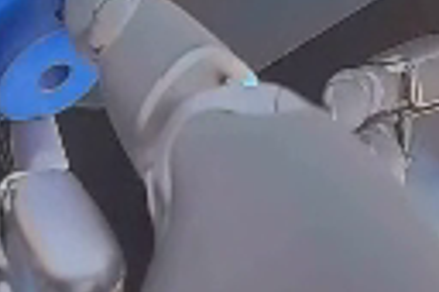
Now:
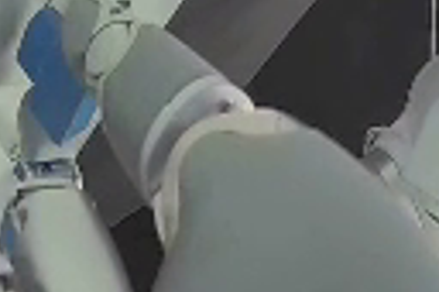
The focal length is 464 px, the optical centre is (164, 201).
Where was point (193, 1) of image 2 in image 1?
out of view
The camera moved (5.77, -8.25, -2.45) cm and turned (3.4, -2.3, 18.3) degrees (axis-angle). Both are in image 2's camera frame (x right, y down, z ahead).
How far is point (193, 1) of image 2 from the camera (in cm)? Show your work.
Same point in image 1: out of view, so can't triangulate
Estimated depth ≈ 25.1 cm
